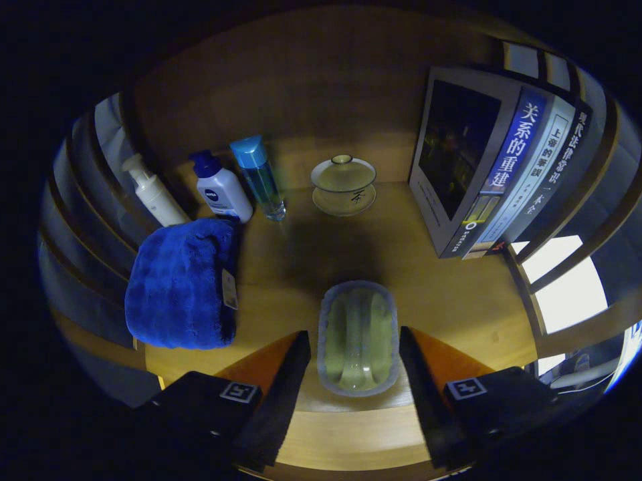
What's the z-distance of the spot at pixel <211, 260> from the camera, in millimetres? approx. 207 mm
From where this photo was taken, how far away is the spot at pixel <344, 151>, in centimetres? approx. 28.1 cm
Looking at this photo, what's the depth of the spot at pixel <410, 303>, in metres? approx. 0.195 m
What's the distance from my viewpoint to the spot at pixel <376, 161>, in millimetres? approx. 293 mm
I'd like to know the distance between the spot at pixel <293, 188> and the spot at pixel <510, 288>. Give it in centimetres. approx. 35.3 cm
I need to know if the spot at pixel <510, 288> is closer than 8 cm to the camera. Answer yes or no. no
